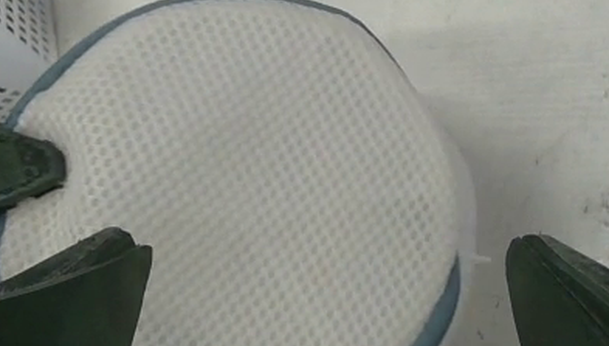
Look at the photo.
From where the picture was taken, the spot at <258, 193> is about 23.4 cm away.
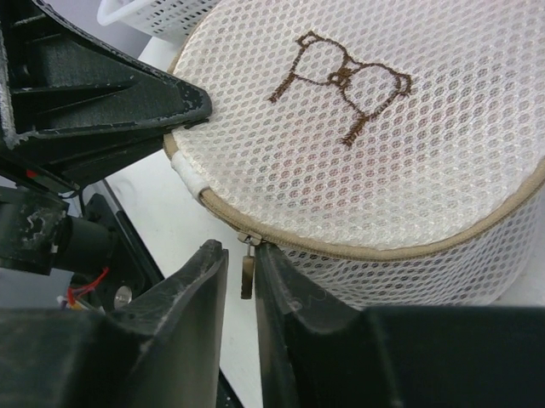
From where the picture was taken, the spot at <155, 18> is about 42.8 cm away.
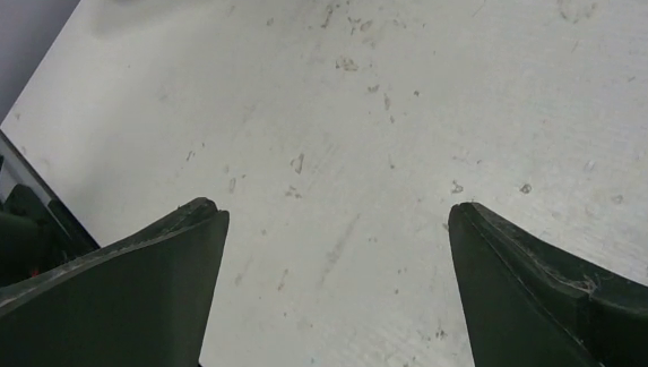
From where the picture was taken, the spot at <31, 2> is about 63.4 cm away.
